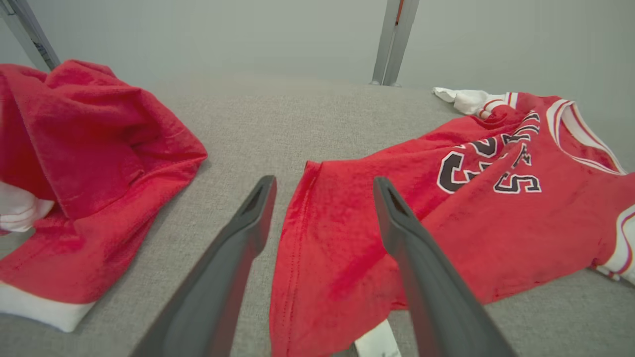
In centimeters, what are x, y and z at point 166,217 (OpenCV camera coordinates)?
(-12.8, 4.0, 20.4)

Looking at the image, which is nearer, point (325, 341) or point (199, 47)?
point (325, 341)

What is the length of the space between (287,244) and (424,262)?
136mm

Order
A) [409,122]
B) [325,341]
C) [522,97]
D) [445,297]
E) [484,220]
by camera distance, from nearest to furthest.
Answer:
1. [445,297]
2. [325,341]
3. [484,220]
4. [409,122]
5. [522,97]

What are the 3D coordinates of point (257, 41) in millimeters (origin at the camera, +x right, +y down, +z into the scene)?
(-170, -367, 683)

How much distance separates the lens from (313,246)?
0.617ft

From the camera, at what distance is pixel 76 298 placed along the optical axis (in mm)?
144

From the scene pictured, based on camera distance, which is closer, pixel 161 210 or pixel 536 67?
pixel 161 210

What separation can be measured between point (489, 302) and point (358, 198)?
4.65 inches

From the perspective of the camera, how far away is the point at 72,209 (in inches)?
6.50

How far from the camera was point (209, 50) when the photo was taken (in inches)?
27.68

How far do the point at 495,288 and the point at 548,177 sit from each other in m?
0.168

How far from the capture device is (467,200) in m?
0.193

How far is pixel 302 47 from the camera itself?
0.690 m

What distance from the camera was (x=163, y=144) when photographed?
0.219m

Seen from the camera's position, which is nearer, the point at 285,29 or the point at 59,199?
the point at 59,199

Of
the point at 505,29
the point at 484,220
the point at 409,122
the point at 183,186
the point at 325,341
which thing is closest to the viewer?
the point at 325,341

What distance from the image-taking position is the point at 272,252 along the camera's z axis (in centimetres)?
18.8

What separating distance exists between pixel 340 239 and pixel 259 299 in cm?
7.2

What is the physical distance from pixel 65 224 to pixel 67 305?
6.8 centimetres

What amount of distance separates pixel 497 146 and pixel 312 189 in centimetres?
21.3

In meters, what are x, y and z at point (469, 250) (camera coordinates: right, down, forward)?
(0.115, 0.060, 0.182)

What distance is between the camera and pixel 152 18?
0.648 meters
